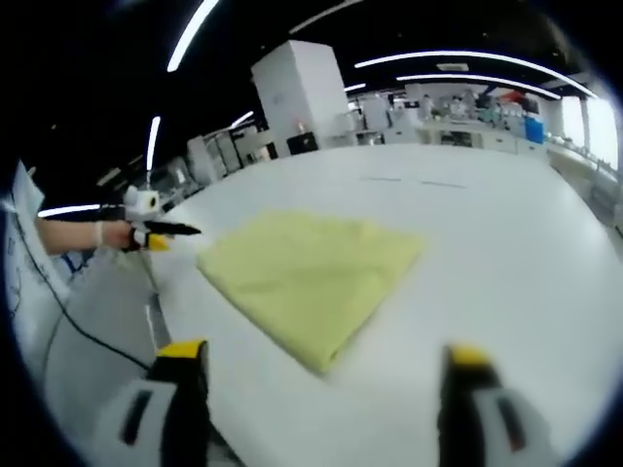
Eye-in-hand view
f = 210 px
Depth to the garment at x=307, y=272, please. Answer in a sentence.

The scene depth at the garment at x=307, y=272 is 0.26 m.

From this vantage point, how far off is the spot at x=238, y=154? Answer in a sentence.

Looking through the camera, the spot at x=238, y=154 is about 5.48 m away.

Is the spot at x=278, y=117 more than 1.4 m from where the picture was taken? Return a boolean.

true

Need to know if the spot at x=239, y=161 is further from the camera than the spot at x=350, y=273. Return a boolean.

true

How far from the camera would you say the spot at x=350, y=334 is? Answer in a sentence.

From where the picture was taken, the spot at x=350, y=334 is about 0.17 m away.

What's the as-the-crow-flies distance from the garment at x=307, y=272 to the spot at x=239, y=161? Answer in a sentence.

Measured in 3D, the distance from the garment at x=307, y=272 to the spot at x=239, y=161 is 6.53 m.

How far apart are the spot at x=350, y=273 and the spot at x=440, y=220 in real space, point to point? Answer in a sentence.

Between the spot at x=350, y=273 and the spot at x=440, y=220, the distance is 0.18 m.

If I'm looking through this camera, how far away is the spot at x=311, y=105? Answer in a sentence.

The z-distance from the camera to the spot at x=311, y=105 is 2.33 m.

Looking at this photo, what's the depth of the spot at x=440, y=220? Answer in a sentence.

From the viewpoint of this photo, the spot at x=440, y=220 is 0.29 m away.

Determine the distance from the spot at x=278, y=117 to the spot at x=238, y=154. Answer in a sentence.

In the real scene, the spot at x=278, y=117 and the spot at x=238, y=154 are separated by 3.49 m, point to point.

